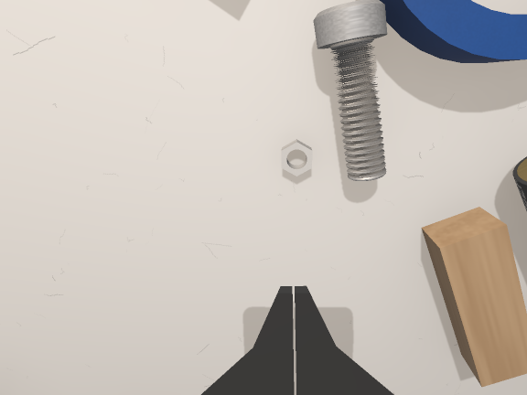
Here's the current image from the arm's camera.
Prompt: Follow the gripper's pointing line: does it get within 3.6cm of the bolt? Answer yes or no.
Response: No

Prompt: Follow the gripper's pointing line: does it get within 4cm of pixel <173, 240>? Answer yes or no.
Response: No

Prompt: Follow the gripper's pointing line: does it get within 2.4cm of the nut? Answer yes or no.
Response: No

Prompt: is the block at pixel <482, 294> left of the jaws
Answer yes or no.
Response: No

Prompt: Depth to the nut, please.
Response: 13.6cm

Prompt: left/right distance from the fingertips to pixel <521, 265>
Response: Right: 11.3cm

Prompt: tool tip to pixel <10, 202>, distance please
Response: 13.7cm

